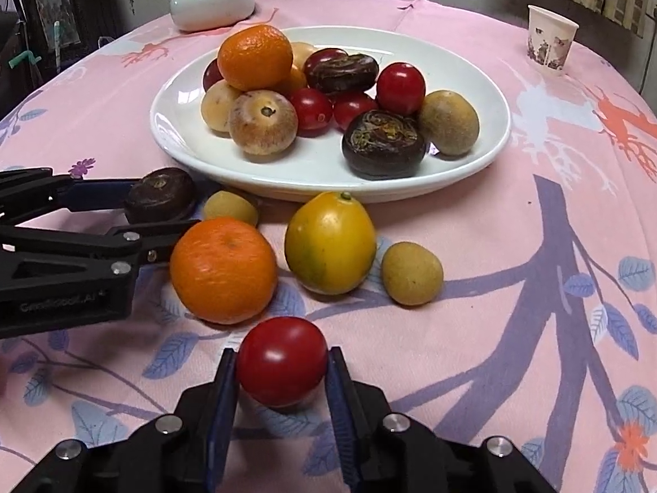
Operator: For a robot that picked up the yellow-green citrus, which way would it carry it to reach the dark purple fruit at column 160, row 194, left or right in the frame?
Robot: left
Operator: In this photo, which way must the white plate at column 485, row 159 travel vertically to reach the white lidded dish at column 211, row 0: up or down?
Robot: up
Operator: Relative to the photo, should the red tomato at column 282, row 361 be pushed down or up so it arrives at the yellow-green citrus?
Robot: up
